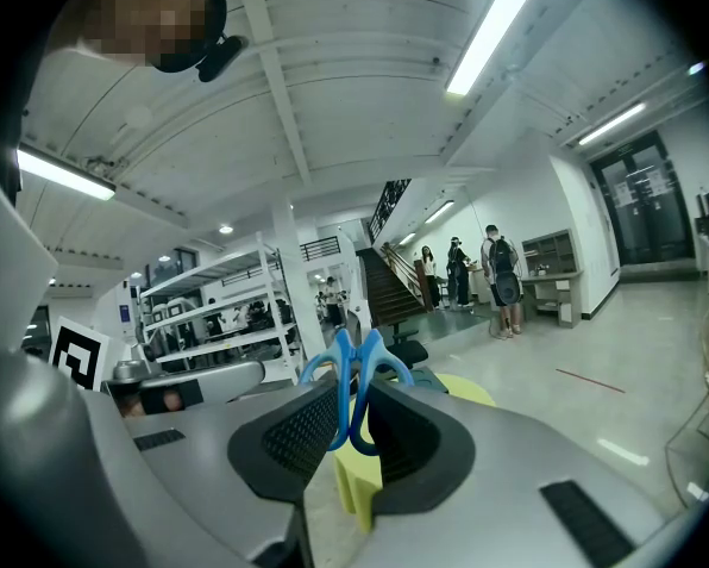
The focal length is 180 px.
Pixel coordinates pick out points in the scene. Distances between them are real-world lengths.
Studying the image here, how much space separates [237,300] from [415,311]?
347.8 cm

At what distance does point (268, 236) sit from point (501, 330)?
607.6cm

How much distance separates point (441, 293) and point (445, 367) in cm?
247.4

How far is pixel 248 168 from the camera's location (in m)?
1.604

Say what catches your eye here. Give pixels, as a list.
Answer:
- scissors (358, 382)

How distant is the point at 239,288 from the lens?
20.232 feet

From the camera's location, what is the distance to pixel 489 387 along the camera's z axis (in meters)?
1.271

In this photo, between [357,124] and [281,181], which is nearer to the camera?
[357,124]

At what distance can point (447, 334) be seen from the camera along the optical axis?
222.9cm

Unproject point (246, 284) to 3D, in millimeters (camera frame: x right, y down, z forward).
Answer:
(-4059, -20, 6228)

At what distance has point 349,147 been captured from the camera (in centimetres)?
174.9

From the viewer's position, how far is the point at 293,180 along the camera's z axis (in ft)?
6.462

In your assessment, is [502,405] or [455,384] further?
[502,405]

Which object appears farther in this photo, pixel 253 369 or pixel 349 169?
pixel 349 169

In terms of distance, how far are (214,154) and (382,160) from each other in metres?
1.910

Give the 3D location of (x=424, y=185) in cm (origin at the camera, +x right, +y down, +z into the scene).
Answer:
(125.2, -180.6, 291.6)

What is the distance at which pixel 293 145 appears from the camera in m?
1.371

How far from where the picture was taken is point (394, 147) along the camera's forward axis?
1873 mm
